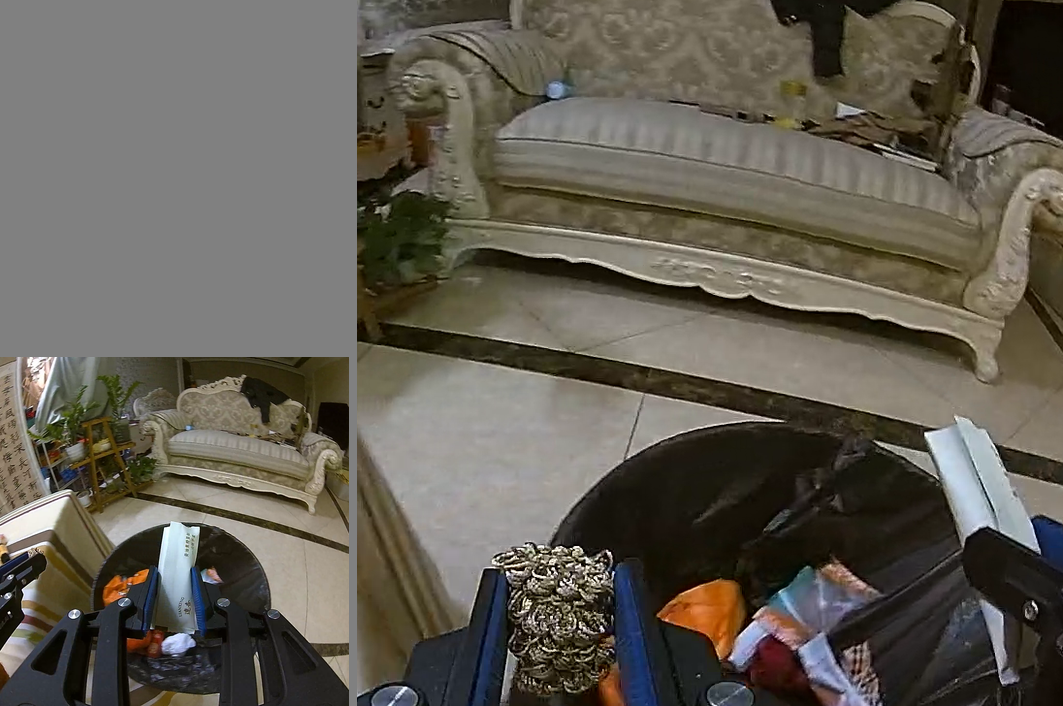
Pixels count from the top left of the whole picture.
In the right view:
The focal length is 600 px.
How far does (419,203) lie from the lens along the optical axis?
1.294 m

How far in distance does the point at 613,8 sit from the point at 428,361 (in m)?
1.337

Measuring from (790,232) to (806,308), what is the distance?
8.35 inches

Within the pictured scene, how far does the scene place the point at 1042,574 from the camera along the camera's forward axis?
0.133 meters

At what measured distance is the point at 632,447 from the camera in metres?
1.128

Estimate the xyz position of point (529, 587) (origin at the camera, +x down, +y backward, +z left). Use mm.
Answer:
(46, -107, 35)

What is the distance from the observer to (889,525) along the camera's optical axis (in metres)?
0.359

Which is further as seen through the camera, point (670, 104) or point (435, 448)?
point (670, 104)

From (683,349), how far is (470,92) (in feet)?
2.742

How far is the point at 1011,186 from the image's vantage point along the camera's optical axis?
1344 mm

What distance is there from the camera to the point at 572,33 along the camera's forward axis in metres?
1.776

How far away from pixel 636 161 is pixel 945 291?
0.846 metres

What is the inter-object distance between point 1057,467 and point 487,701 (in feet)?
5.249

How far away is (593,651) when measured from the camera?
0.344 ft

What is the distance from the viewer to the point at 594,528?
28.2 cm

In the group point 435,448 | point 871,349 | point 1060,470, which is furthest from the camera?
point 871,349

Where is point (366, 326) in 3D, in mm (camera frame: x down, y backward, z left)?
(-83, -1239, 798)

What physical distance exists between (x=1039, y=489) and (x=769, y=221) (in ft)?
2.982

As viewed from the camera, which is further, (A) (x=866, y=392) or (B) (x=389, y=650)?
(A) (x=866, y=392)

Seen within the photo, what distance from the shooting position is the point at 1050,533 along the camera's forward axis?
163mm

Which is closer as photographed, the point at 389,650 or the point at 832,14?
the point at 389,650

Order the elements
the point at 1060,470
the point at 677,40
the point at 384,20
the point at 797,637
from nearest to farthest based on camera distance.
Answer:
1. the point at 797,637
2. the point at 1060,470
3. the point at 677,40
4. the point at 384,20

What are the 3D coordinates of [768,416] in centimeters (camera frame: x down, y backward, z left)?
(13.4, -128.5, -12.9)
